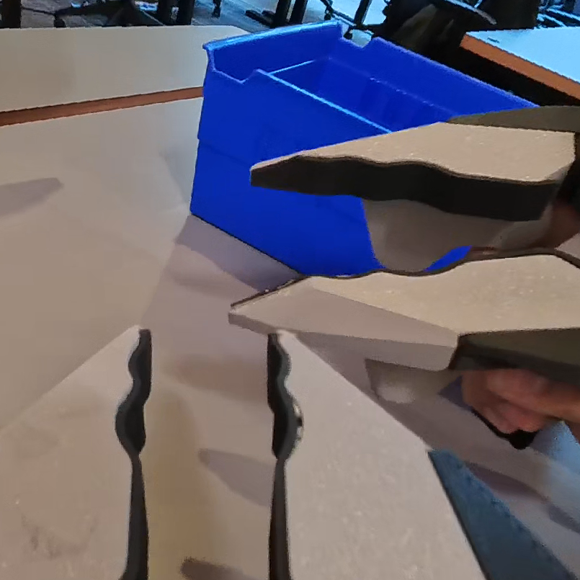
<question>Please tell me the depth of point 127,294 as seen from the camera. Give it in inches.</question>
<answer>12.1 in</answer>
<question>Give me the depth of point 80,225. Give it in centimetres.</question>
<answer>34.6 cm</answer>
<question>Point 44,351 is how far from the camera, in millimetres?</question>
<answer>253 mm</answer>
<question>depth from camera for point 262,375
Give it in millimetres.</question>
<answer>292 mm</answer>
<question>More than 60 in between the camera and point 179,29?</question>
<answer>No</answer>
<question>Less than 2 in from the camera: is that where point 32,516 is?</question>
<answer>No</answer>
